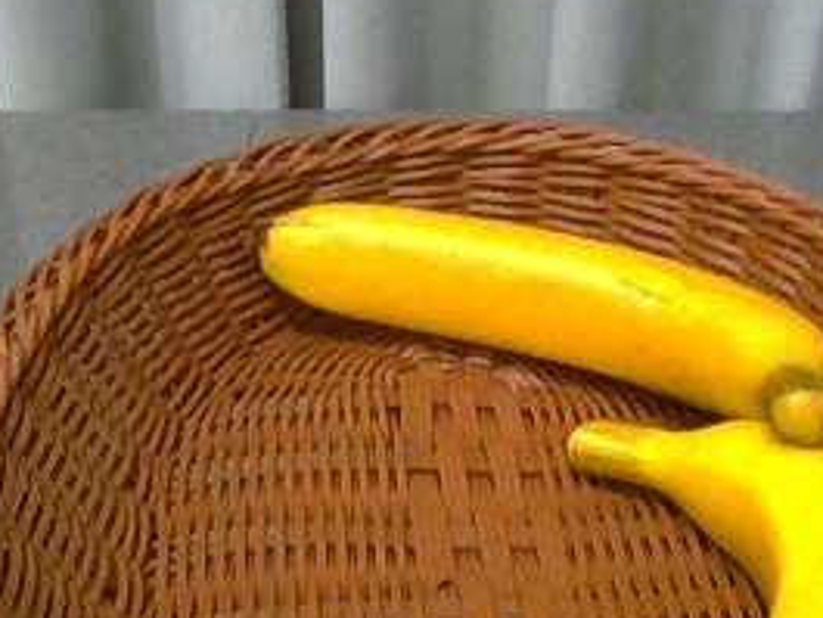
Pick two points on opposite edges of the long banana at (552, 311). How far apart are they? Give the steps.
Physical size ~ 3.9 cm
Endpoints: (541, 354), (574, 234)
Size in the image = sqrt((574 - 541)**2 + (354 - 234)**2) = 124 px
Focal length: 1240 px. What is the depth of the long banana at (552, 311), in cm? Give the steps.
Depth = focal length * physical size / size in the image = 1240 * 3.9 / 124 = 39.0 cm
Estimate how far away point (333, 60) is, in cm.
64.0
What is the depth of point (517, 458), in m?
0.37
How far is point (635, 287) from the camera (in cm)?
36.7
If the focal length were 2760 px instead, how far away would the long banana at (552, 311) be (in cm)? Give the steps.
Depth = focal length * physical size / size in the image = 2760 * 3.9 / 124 = 86.8 cm
